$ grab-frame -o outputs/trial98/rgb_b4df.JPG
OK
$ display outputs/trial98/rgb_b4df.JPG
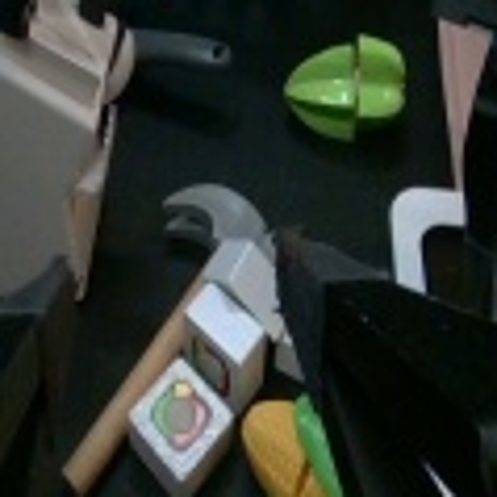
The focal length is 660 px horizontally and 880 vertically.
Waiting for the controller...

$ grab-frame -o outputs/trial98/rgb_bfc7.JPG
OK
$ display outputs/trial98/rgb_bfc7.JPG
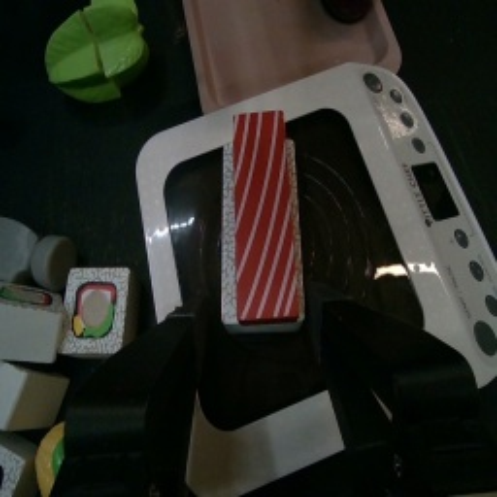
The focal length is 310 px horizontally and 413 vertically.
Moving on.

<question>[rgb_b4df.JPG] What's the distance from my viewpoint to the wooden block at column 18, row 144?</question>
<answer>0.294 m.</answer>
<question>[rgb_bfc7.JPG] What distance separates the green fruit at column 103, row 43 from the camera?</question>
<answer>0.203 m.</answer>
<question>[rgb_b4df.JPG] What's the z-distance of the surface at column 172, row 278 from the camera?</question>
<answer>0.376 m.</answer>
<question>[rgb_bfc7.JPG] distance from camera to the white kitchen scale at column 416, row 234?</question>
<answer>0.157 m.</answer>
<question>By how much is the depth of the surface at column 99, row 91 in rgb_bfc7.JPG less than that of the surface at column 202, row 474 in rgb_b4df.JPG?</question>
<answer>0.088 m.</answer>
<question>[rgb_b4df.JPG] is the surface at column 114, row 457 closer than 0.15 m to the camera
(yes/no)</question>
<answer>No.</answer>
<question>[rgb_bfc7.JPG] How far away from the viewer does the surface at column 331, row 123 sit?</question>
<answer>0.178 m.</answer>
